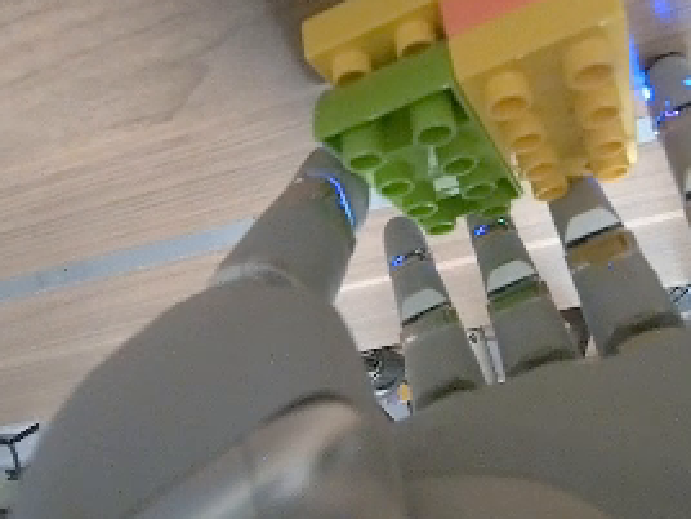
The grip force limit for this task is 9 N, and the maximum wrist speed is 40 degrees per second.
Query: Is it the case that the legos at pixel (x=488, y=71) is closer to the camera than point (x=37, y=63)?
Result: yes
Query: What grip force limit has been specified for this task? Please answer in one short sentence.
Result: The specified grip force limit is 9 N.
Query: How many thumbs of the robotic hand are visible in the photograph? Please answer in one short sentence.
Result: There is one thumb visible.
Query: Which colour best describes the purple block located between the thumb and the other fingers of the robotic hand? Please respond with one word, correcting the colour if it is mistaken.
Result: Green
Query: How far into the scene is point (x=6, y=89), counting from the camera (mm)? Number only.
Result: 140
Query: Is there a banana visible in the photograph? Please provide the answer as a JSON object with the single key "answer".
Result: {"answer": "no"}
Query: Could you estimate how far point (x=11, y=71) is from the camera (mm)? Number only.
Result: 134
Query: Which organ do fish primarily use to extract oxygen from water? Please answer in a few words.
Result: Their gills
